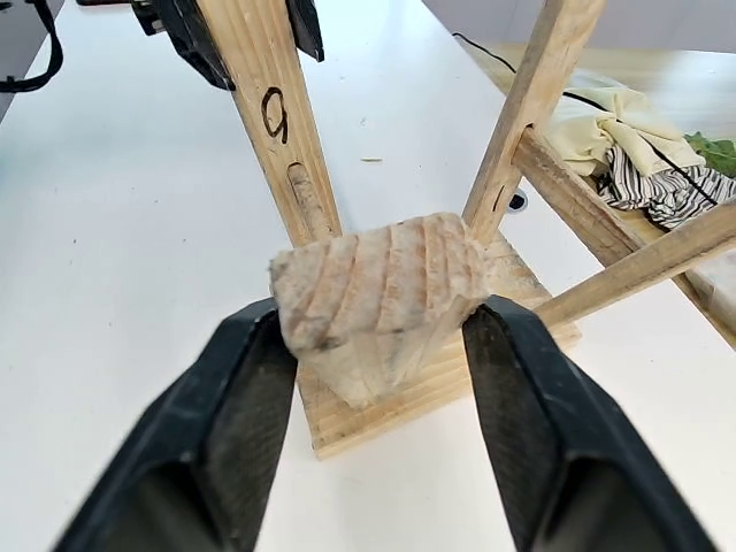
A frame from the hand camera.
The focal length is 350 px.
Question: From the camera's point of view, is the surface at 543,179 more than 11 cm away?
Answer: Yes

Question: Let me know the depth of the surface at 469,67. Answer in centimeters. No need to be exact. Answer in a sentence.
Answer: The camera is separated from the surface at 469,67 by 59 cm.

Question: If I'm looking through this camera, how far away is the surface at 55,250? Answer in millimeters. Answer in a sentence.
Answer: In camera coordinates, the surface at 55,250 has a depth of 318 mm.

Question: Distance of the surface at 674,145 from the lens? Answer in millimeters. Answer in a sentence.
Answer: The surface at 674,145 sits 427 mm from the camera.

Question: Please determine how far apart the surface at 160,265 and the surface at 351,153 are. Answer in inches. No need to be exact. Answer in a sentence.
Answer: The surface at 160,265 and the surface at 351,153 sit about 10 in from each other.

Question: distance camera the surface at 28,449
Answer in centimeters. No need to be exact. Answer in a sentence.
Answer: From where the picture was taken, the surface at 28,449 is about 23 cm away.

